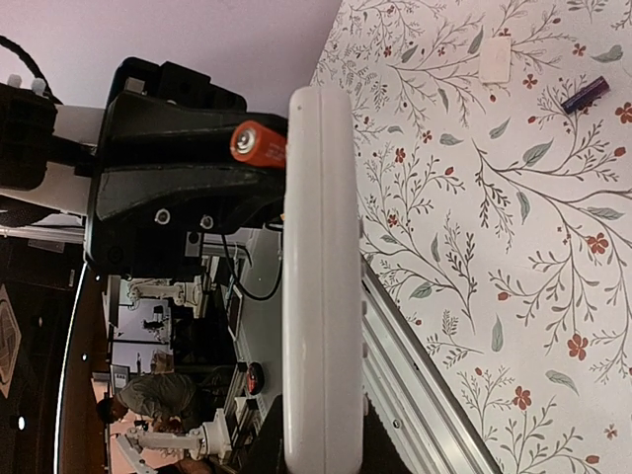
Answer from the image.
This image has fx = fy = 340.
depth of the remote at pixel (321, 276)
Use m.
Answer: 0.067 metres
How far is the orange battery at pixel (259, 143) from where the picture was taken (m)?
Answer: 0.078 metres
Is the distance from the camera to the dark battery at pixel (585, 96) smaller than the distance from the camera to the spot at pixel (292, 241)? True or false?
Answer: false
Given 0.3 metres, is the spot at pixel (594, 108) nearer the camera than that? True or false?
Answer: true
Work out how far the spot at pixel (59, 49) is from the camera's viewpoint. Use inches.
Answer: 17.7 inches
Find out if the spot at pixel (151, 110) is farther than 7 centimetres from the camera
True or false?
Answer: true
